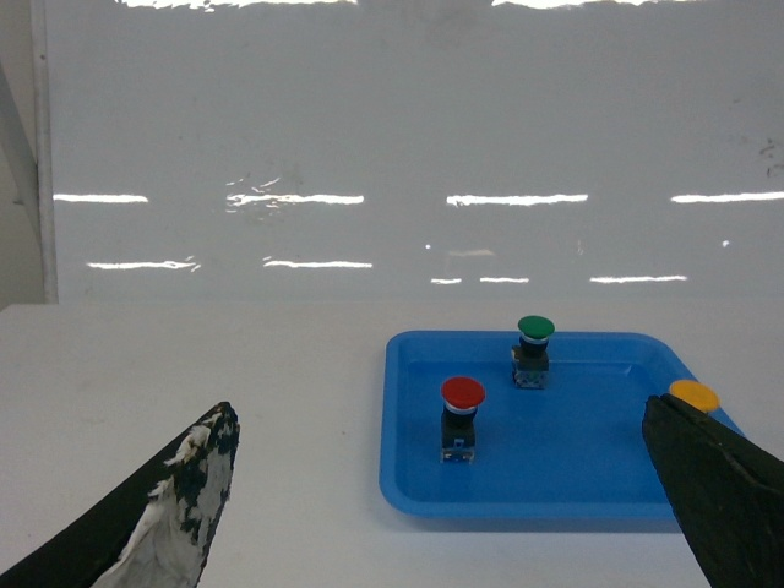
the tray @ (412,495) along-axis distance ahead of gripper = 0.20 m
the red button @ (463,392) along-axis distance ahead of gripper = 0.25 m
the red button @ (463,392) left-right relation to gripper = right
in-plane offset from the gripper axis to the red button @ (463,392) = 0.05 m to the right; 0.20 m down
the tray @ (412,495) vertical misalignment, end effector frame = 0.28 m down
